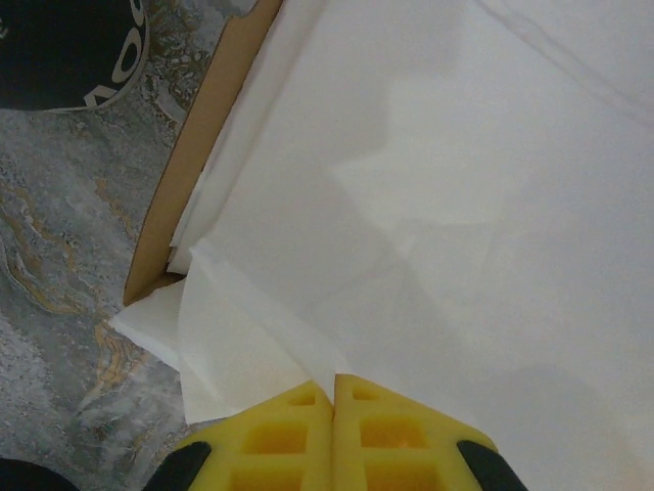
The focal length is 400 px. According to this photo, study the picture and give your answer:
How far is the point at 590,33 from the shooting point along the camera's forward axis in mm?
149

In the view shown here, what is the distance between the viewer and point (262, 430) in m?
0.07

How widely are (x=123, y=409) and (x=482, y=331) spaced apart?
0.17m

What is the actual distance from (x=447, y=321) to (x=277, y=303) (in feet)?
0.22

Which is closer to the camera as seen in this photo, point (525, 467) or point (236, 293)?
point (236, 293)

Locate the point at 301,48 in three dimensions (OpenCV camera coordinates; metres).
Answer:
(-0.009, -0.068, 0.138)

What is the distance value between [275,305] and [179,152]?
0.07 meters

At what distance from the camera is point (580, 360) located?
15.8cm

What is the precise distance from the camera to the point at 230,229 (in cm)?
15.0

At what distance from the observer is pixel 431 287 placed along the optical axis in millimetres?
158

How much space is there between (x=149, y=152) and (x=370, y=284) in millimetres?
107

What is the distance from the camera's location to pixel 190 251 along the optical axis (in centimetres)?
14.3

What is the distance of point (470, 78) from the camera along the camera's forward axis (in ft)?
0.48

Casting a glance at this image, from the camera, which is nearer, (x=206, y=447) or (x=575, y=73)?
(x=206, y=447)

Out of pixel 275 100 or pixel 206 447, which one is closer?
pixel 206 447

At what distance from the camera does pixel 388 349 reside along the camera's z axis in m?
0.16

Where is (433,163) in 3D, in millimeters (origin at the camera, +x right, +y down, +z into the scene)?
(40, -31, 151)

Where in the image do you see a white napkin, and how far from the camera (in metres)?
[267,338], 0.136 metres
